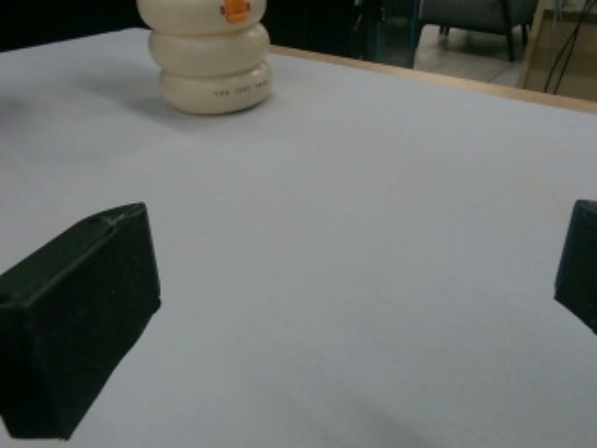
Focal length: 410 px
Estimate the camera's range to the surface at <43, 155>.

12.4 inches.

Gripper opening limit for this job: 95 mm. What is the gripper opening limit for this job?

The gripper opening limit is 95 mm.

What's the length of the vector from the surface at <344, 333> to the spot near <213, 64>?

10.1 inches.

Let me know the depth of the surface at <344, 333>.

6.5 inches.

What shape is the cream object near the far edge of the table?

It is rounded, like a stack of thick rings.

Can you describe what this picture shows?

Two dark gripper fingers reach over a pale tabletop with a cream ringed object near its far edge, and part of a room with a chair is visible behind.

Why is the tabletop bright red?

The tabletop is not red; it is a pale greyish white.

